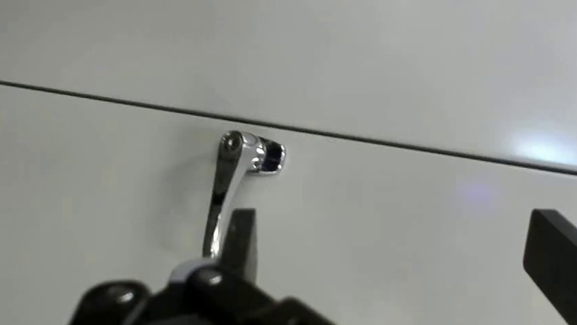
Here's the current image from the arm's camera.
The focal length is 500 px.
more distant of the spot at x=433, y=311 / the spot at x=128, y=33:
The spot at x=128, y=33
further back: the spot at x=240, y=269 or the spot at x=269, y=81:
The spot at x=269, y=81
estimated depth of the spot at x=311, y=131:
0.407 meters
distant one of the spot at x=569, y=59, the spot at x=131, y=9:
The spot at x=131, y=9
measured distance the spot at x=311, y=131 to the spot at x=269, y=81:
0.062 meters
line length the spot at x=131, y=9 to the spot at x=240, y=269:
0.452 meters
